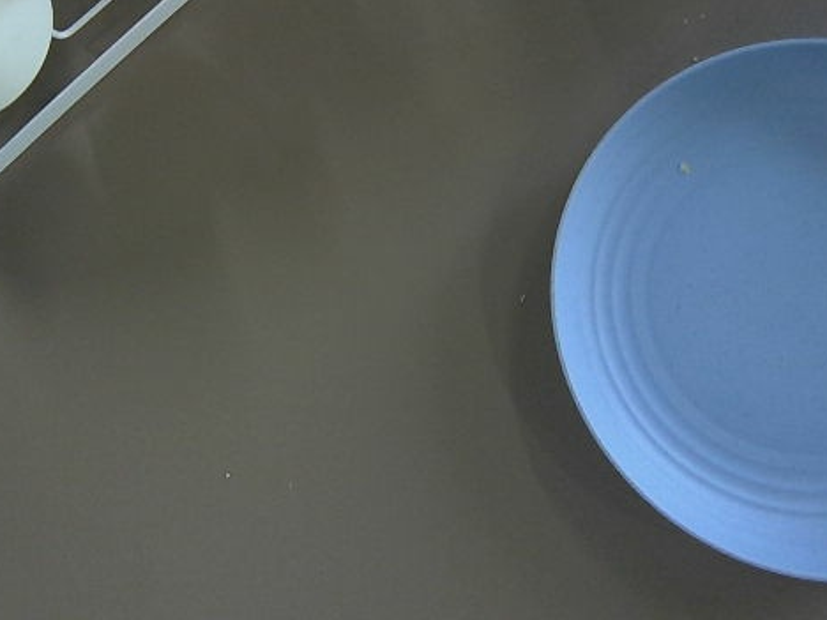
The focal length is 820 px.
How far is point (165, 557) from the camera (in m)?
0.389
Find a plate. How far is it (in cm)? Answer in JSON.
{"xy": [746, 262], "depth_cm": 37.4}
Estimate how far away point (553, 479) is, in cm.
37.3
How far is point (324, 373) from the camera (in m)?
0.393
